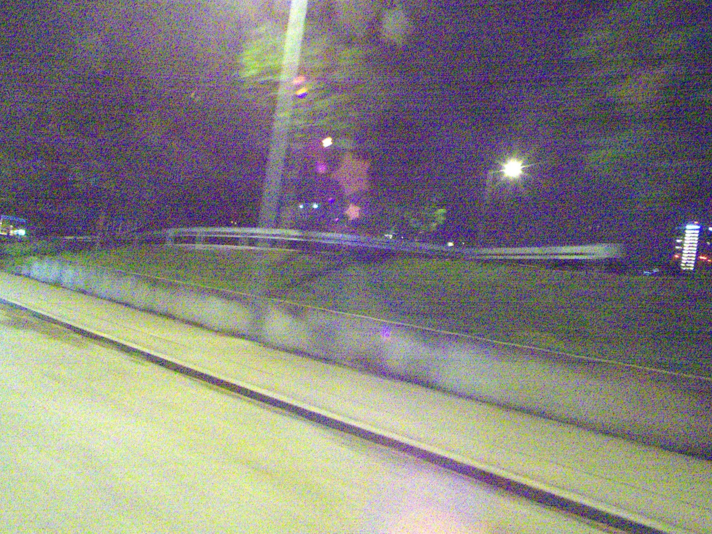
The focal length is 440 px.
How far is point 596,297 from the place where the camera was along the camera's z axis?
8.02m

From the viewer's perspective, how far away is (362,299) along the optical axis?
8816 millimetres

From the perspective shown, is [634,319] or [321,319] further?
[321,319]

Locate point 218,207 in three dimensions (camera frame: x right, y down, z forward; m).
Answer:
(-11.46, -4.79, 36.47)

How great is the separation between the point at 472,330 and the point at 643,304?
3090mm

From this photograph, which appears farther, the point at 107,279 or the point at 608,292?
the point at 107,279

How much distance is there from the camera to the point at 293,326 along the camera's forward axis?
8.72m

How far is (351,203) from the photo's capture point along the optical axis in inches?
1659

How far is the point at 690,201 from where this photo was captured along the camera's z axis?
824cm

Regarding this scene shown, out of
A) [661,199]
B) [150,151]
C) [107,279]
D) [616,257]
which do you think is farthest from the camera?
[150,151]

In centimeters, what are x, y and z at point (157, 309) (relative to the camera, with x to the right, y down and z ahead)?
(-521, 106, 1141)

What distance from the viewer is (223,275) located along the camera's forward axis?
11.4 meters

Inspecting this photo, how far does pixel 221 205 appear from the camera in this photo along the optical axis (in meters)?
36.5

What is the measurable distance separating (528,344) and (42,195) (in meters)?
25.3

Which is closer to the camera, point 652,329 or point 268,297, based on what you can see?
point 652,329

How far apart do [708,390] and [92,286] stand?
15058mm

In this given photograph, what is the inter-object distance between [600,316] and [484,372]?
2.34 meters

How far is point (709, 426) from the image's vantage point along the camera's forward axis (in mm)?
5218

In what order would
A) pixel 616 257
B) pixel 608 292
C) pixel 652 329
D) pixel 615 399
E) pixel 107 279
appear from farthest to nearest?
pixel 107 279
pixel 616 257
pixel 608 292
pixel 652 329
pixel 615 399

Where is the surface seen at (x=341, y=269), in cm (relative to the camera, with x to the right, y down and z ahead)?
(-38, 7, 1134)

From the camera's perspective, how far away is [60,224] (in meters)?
64.4

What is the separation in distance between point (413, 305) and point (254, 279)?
4351mm

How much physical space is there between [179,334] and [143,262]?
18.6ft
